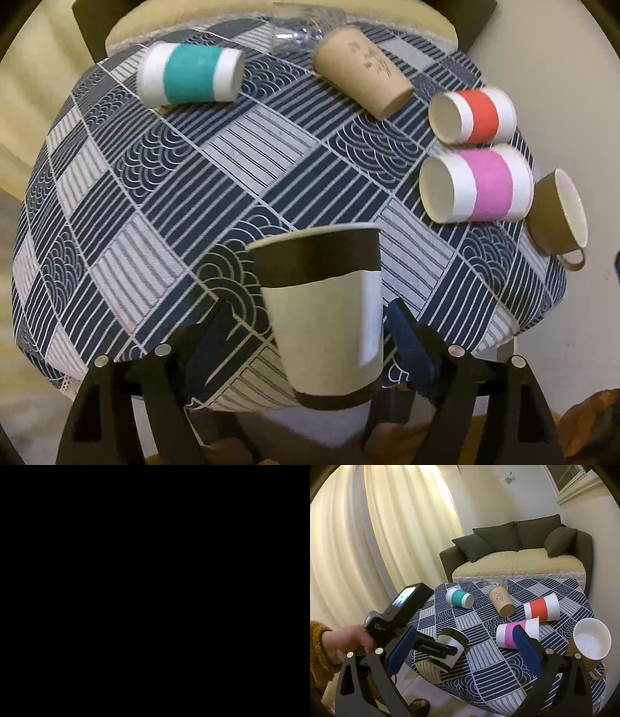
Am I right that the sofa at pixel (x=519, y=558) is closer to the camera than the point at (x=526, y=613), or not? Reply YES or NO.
NO

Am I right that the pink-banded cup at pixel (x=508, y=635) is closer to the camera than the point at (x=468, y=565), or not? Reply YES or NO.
YES

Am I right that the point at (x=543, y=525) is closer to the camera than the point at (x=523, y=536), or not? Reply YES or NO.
YES

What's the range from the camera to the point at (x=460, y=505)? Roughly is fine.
137 cm

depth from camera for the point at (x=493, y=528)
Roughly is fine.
120 cm

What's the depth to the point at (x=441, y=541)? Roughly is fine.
136 cm

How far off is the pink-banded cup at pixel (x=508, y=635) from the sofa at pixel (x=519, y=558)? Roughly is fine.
87 cm

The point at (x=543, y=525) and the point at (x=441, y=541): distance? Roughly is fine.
119 cm

